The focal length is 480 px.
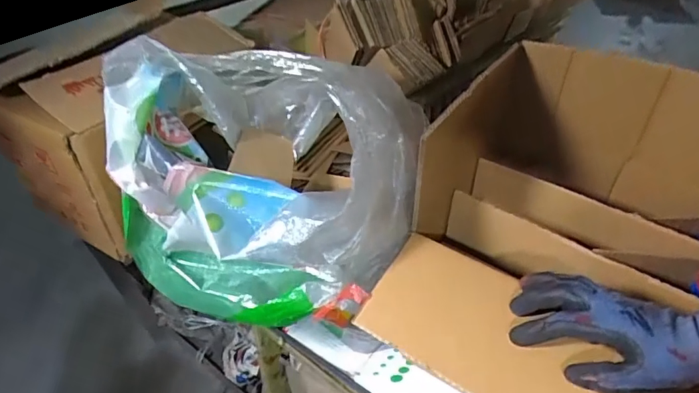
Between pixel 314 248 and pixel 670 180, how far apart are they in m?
0.557

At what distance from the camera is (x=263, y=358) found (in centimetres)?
89.9

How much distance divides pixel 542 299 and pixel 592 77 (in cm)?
34.8

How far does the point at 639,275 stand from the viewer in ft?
1.731

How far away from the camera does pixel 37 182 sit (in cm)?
86.7

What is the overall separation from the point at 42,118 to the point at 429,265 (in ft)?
2.028

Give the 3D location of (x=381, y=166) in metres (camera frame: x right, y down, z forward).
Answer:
(0.034, -0.032, 0.509)

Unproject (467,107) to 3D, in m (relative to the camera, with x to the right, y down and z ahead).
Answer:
(0.136, -0.102, 0.552)

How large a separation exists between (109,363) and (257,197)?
3.934ft

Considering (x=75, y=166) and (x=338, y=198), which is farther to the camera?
(x=75, y=166)

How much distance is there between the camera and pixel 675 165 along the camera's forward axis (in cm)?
69.0

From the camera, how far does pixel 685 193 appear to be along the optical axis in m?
0.723

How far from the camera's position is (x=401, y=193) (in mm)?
532

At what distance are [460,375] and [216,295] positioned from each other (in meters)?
0.327

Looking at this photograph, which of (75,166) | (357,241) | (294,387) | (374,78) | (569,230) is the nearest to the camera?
(357,241)

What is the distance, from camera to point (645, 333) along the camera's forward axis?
1.312ft

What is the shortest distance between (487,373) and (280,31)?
0.889 m

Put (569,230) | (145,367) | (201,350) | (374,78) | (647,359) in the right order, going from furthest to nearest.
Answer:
(145,367) > (201,350) > (569,230) > (374,78) > (647,359)

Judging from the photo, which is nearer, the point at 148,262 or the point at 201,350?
the point at 148,262

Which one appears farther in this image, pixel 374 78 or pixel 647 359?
pixel 374 78

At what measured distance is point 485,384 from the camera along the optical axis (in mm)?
462

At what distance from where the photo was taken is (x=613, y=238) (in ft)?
2.016

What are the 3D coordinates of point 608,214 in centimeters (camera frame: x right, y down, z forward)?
(32.4, 2.3, 60.0)
